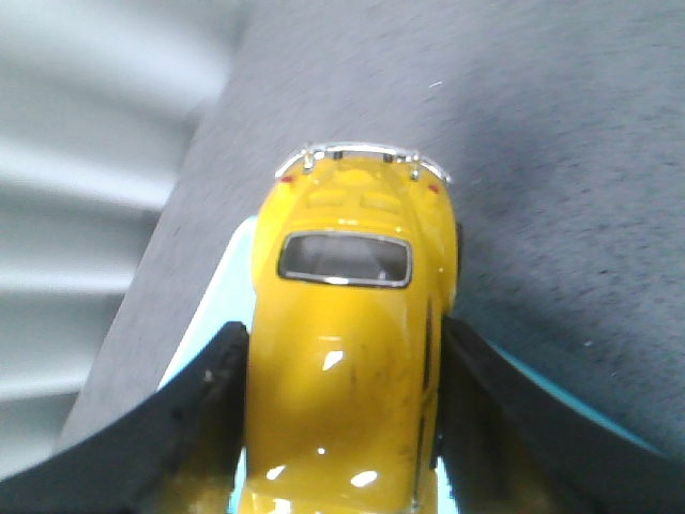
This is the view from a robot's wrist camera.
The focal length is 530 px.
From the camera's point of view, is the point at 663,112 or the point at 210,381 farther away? the point at 663,112
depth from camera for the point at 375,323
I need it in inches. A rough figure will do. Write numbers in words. four inches
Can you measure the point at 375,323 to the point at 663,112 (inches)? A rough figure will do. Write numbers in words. eleven inches
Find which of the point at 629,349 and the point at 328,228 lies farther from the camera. the point at 629,349
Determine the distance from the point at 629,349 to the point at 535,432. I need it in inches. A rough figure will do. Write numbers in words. ten inches
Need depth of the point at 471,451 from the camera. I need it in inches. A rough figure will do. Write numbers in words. three inches
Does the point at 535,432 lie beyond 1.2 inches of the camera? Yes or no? yes
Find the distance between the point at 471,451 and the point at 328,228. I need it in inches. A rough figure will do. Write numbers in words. two inches
